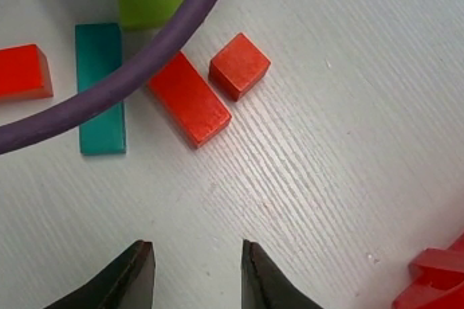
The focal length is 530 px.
[request] which way does the teal bar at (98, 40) need to move to get to the small red cube at (238, 66)? left or right?
[reply] Right.
[request] Does the width of the small red cube at (238, 66) fall short of 0.5 in? (yes/no)
[reply] No.
